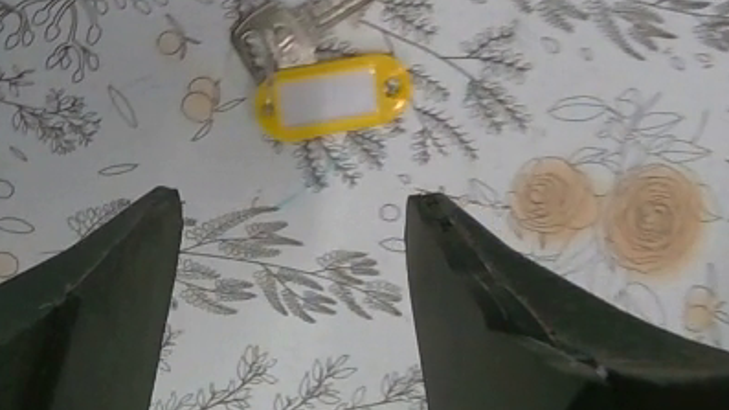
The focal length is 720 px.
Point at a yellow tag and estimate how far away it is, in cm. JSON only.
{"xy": [362, 92], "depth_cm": 21.7}
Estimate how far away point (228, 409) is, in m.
0.227
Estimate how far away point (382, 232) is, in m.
0.228
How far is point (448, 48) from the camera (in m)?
0.223
